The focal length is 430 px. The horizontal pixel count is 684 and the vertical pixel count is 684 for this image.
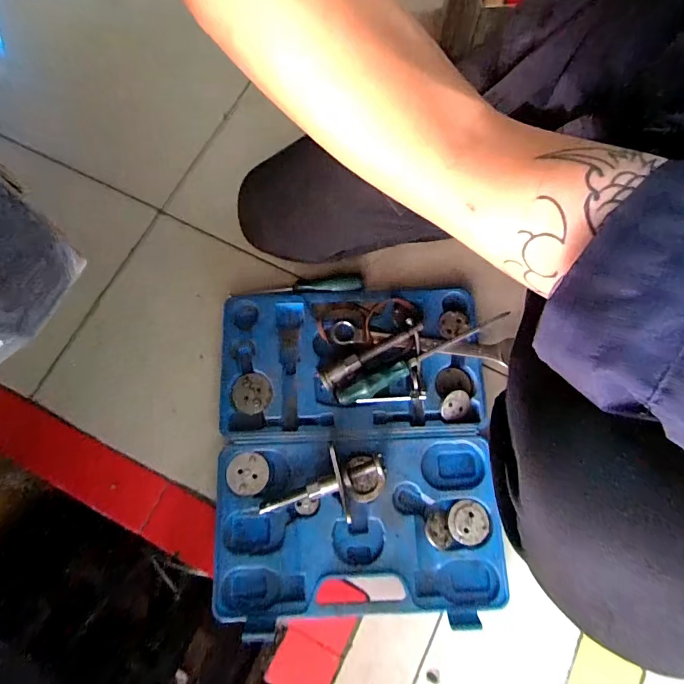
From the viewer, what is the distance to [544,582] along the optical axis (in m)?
0.195

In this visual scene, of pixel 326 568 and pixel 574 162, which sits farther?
pixel 326 568

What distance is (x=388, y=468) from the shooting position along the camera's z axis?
52.5 centimetres

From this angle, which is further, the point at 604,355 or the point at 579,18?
the point at 579,18

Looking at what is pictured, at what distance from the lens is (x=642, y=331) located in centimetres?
14.5

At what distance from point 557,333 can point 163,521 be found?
1.779 ft

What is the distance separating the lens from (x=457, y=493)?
51.6 cm

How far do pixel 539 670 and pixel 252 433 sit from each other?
423 millimetres

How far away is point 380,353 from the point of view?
55.1cm

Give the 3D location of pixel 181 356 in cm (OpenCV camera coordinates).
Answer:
(-22.4, 2.0, 59.6)

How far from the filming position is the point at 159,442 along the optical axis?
56.3 cm

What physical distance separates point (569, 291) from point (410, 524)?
1.365ft

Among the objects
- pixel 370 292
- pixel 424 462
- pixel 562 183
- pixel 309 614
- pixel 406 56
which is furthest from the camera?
pixel 370 292

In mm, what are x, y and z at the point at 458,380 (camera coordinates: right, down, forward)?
(152, 50, 557)

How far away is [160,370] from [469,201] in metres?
0.503

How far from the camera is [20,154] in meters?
0.693

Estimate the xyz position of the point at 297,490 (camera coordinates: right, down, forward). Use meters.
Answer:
(-0.052, 0.177, 0.510)

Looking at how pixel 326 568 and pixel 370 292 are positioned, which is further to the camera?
pixel 370 292

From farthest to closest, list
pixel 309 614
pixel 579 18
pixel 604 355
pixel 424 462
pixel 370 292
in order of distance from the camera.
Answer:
pixel 370 292 → pixel 424 462 → pixel 309 614 → pixel 579 18 → pixel 604 355

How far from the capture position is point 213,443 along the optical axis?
577 mm

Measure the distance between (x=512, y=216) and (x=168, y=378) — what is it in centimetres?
51.5

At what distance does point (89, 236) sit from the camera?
0.631 meters

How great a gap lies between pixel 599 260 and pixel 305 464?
0.427m
